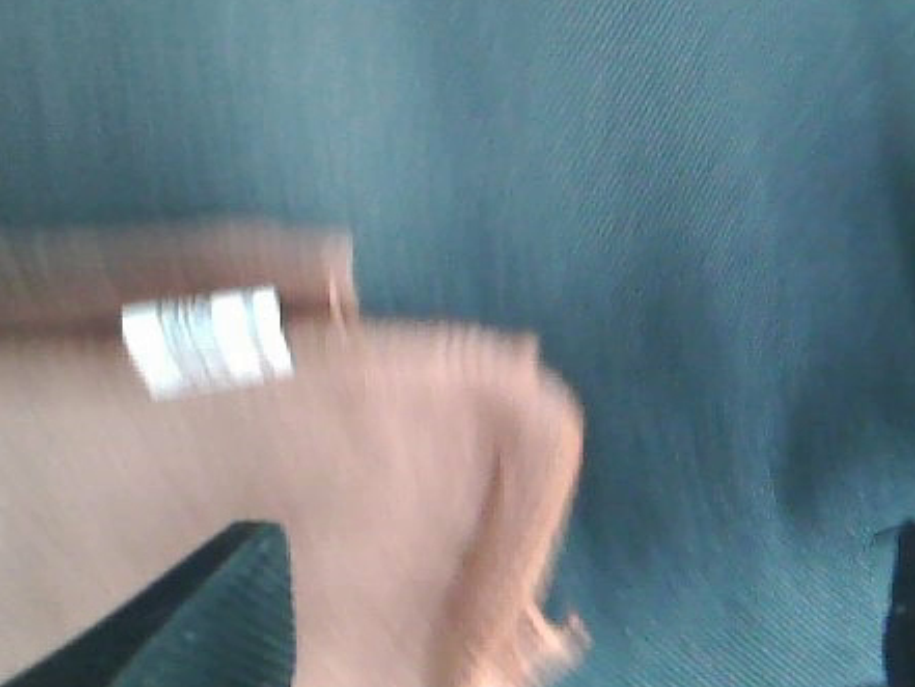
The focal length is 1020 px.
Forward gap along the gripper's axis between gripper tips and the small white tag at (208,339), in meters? 0.092 m
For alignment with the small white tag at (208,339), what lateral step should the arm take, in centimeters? 7.6 cm left
